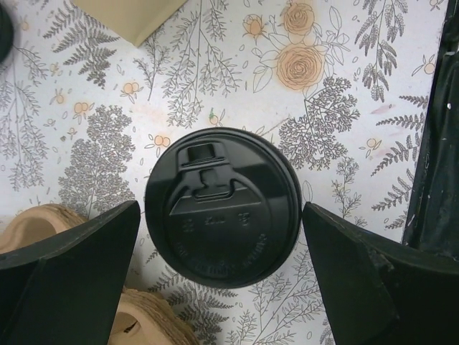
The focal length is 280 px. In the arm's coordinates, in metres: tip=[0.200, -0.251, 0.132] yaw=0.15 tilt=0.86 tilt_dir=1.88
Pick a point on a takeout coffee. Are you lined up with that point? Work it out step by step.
Takeout coffee: at (222, 205)
Where the gripper would land if it went straight down: (221, 209)
Offset right in the picture: about 0.001 m
Offset up in the picture: about 0.002 m
Picture right, in the arm's axes = (cos(yaw), sin(yaw)) = (cos(0.15), sin(0.15)) = (0.989, 0.149)
Picture up, in the arm's axes = (-sin(yaw), cos(yaw)) = (-0.149, 0.989)
Move = offset right * picture right + offset up * picture up = 0.001 * (0.989, 0.149) + 0.002 * (-0.149, 0.989) = (0.001, 0.002) m
Target = tip + move = (0.200, -0.251) + (0.001, 0.002) = (0.201, -0.249) m
Distance to move = sqrt(0.001^2 + 0.002^2) = 0.002 m
Lined up (within 0.02 m)? 0.002 < 0.02, so yes
